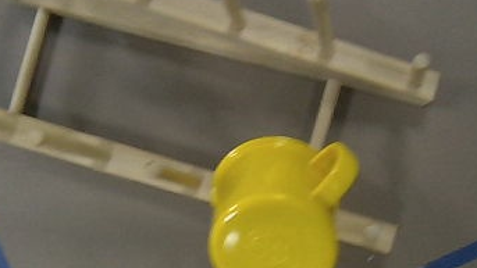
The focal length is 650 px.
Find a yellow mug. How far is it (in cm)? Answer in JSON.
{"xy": [273, 228], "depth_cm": 32.4}
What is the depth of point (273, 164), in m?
0.35
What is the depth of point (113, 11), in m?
0.44
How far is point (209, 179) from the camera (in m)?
0.39
